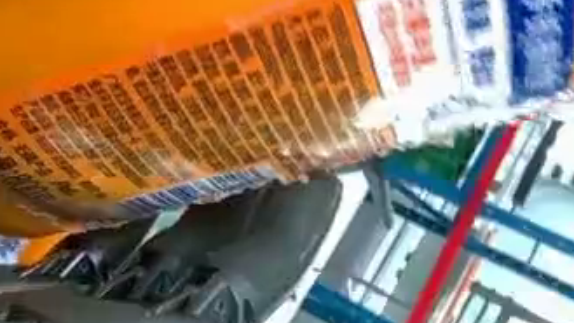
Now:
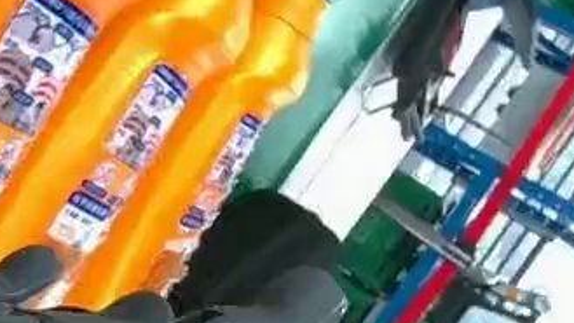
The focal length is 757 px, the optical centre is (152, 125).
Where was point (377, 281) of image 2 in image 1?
out of view
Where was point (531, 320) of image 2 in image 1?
out of view
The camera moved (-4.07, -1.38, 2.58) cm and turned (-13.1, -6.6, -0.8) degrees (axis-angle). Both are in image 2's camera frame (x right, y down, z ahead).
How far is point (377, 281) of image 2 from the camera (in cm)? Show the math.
Match in image 1: out of view, so can't triangulate
Depth ~ 249.9 cm
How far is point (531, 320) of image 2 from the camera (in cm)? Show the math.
Match in image 1: out of view, so can't triangulate
Depth ~ 380.3 cm
